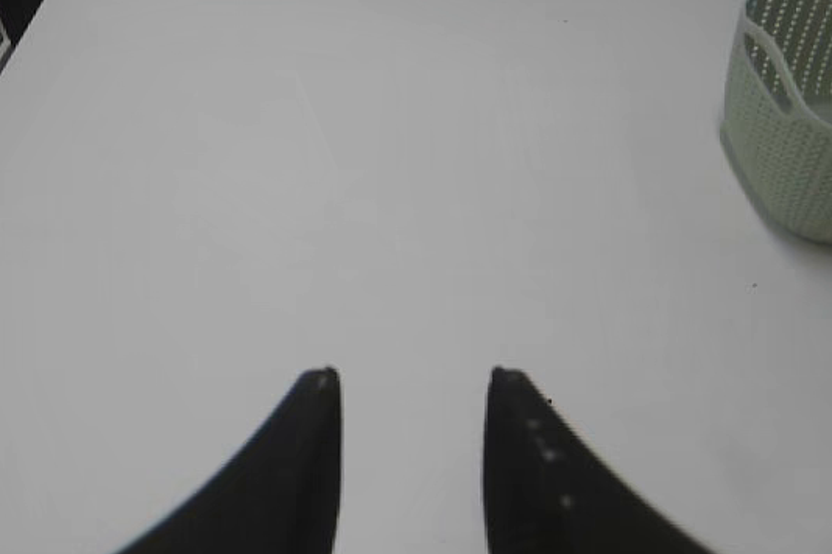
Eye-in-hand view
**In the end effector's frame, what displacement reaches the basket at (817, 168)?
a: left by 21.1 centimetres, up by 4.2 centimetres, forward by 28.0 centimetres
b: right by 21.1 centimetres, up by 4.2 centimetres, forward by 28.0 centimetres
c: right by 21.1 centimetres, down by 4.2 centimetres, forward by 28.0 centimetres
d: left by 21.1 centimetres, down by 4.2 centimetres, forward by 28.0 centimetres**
c

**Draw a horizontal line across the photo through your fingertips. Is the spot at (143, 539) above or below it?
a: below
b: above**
a

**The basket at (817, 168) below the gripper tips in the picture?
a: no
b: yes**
a

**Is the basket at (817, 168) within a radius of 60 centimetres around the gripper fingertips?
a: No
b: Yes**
b

